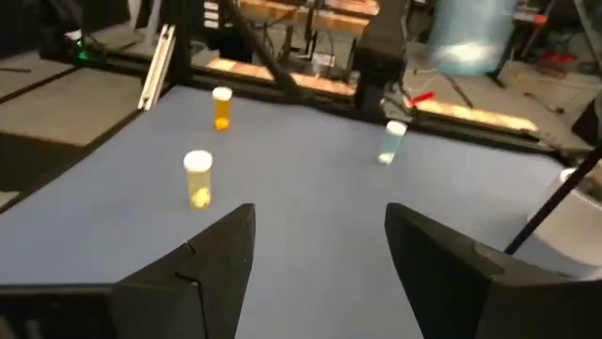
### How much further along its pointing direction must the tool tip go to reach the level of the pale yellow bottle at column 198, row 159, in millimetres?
The pale yellow bottle at column 198, row 159: 201 millimetres.

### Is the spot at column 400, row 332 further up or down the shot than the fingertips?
In the shot, the spot at column 400, row 332 appears further down.

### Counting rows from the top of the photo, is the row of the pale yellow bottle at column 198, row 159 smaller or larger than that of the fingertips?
The row number is smaller for the pale yellow bottle at column 198, row 159.

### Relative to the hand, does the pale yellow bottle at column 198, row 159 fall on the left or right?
Left for the pale yellow bottle at column 198, row 159.

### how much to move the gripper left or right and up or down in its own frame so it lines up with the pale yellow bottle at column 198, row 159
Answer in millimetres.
Shift 115 millimetres to the left and 47 millimetres down.

